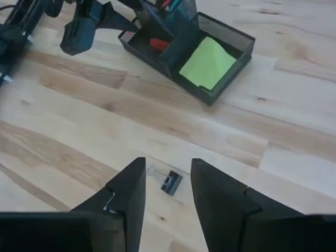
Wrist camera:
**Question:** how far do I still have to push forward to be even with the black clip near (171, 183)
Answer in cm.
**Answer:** About 19.2cm

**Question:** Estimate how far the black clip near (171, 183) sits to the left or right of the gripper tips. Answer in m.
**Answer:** Right: 0.025m

